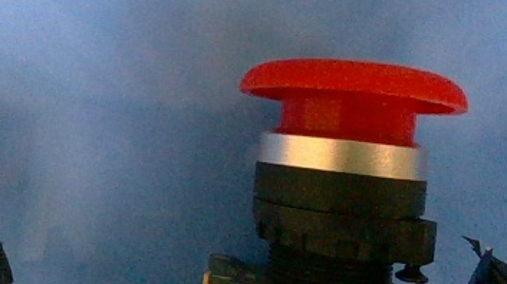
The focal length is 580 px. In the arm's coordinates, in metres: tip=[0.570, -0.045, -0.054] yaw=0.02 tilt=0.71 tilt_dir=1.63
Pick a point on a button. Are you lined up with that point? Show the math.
Button: at (338, 207)
Where the gripper would land if lowered straight down: (230, 251)
Gap right in the picture ≈ 0.015 m
Gap up in the picture ≈ 0.008 m
Picture right, in the arm's axes = (cos(yaw), sin(yaw)) = (cos(0.02), sin(0.02)) = (1.000, 0.020)
Picture up, in the arm's axes = (-sin(yaw), cos(yaw)) = (-0.020, 1.000)
Move = gap right × picture right + gap up × picture up = 0.015 × (1.000, 0.020) + 0.008 × (-0.020, 1.000) = (0.015, 0.008) m
Goal = tip + move = (0.570, -0.045) + (0.015, 0.008) = (0.585, -0.037) m
Distance to move = √(0.015² + 0.008²) = 0.017 m
Lined up (within 0.02 m)? 0.017 < 0.02, so yes
